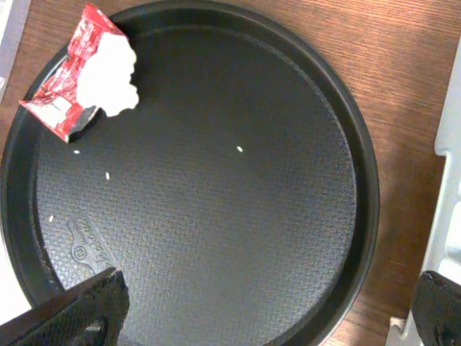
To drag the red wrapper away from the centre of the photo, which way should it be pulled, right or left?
left
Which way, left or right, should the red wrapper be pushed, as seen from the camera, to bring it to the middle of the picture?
right
